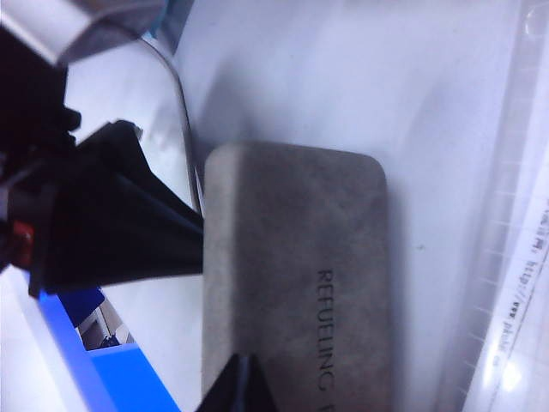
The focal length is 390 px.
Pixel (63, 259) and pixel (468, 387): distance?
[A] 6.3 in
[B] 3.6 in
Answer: A
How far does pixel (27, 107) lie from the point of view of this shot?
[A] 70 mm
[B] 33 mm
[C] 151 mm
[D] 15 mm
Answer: C
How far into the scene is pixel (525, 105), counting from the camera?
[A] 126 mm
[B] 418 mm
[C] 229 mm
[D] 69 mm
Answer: A
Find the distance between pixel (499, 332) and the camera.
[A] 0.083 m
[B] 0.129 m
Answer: B
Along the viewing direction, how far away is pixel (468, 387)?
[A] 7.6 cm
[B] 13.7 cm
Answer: B
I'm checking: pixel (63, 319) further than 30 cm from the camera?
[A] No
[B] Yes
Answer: B
